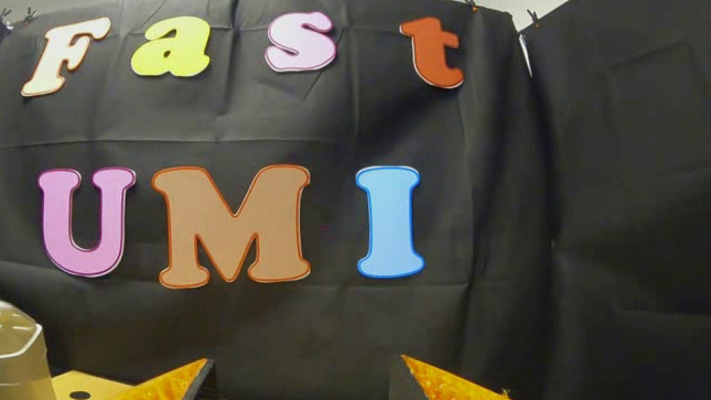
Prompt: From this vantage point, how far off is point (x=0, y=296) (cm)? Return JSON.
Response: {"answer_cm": 56.9}

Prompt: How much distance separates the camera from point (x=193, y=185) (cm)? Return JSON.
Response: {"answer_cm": 77.7}

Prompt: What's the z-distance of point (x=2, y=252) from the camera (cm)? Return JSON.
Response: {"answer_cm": 59.0}

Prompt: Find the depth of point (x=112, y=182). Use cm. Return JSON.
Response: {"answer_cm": 73.6}

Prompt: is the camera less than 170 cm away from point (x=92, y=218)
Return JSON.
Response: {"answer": true}

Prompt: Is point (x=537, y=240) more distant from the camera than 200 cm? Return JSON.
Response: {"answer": false}

